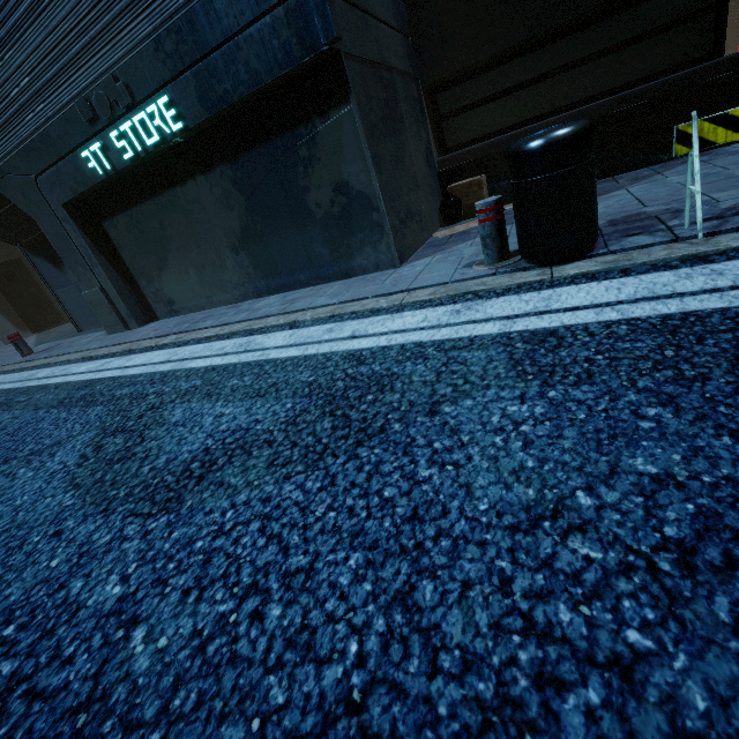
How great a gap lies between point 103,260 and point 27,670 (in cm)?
677

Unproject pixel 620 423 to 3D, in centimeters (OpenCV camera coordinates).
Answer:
(93, 20, 137)

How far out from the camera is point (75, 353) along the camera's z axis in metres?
6.64

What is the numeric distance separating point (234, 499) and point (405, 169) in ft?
15.6

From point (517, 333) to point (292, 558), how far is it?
1.73 metres

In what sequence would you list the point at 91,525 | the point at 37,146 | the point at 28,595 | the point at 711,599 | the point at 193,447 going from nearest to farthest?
the point at 711,599 < the point at 28,595 < the point at 91,525 < the point at 193,447 < the point at 37,146

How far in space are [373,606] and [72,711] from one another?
921 millimetres

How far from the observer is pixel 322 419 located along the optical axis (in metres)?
2.05

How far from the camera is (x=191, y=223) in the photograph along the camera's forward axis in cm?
538

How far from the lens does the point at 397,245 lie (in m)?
4.51

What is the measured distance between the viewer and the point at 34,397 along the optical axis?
470 cm

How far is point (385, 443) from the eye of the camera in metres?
1.69

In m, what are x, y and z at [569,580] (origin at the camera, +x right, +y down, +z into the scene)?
(0.52, 0.55, 0.96)

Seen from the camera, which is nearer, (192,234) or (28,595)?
(28,595)

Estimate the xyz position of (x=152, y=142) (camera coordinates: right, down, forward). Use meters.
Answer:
(-2.68, -2.81, 4.58)

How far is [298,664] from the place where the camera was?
99 cm

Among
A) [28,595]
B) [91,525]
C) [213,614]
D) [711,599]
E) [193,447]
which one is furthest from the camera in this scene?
[193,447]

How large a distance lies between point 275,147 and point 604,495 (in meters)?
4.74

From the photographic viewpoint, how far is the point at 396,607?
104 cm

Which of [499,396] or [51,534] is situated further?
[51,534]

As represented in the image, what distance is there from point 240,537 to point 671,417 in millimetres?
1670

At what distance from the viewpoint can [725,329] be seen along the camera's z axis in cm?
166

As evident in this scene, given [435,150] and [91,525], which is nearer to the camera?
[91,525]
